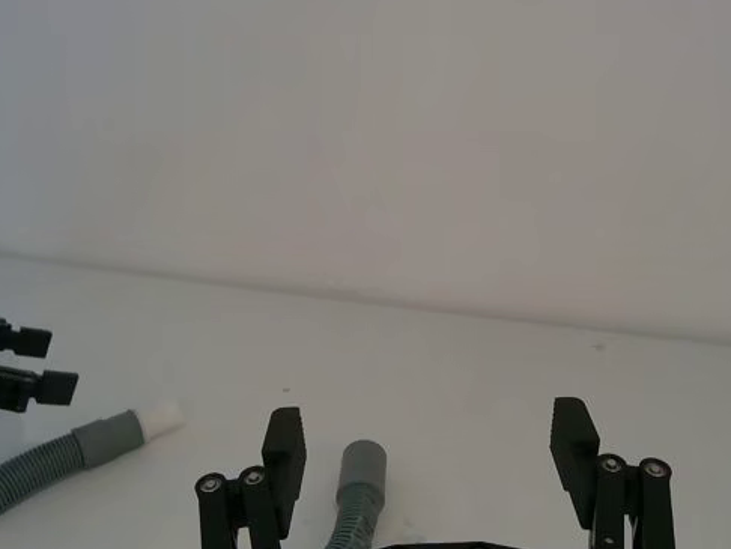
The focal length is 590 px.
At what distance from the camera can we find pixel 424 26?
0.481 metres

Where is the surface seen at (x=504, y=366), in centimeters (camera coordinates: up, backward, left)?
(-7.8, -49.3, -11.8)

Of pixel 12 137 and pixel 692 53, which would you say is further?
pixel 12 137

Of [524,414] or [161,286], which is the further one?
[161,286]

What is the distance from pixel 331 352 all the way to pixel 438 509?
0.581ft

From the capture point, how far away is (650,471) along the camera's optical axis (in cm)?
13.7

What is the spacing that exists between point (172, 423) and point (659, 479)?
0.370 m

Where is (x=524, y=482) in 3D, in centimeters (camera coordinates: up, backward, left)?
(-14.0, -38.7, -10.7)

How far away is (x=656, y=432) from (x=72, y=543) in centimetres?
40.1

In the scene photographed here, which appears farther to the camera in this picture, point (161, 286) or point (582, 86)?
point (161, 286)

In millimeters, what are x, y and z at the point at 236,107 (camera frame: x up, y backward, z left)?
(153, -560, 118)

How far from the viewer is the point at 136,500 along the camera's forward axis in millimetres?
378

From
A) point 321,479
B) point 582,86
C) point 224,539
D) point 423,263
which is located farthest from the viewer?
point 423,263

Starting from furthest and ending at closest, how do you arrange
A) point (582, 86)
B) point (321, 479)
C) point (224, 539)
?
1. point (582, 86)
2. point (321, 479)
3. point (224, 539)

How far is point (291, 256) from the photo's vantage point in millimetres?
622

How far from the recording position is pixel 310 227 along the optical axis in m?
0.601

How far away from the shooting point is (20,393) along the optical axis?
0.332 m

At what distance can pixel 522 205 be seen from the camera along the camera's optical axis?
1.750 ft

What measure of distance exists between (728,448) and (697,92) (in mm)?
276

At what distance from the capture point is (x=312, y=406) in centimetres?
44.8

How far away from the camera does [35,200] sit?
0.665 m

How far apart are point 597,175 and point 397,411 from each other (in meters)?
0.266

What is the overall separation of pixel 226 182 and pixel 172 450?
0.283 m
